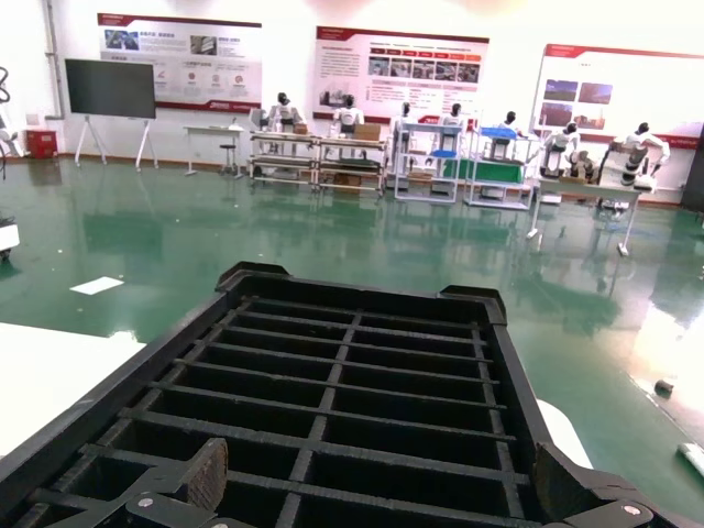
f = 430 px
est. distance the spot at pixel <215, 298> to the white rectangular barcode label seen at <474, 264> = Can't see any white rectangular barcode label
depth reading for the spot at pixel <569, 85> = 6.4 m
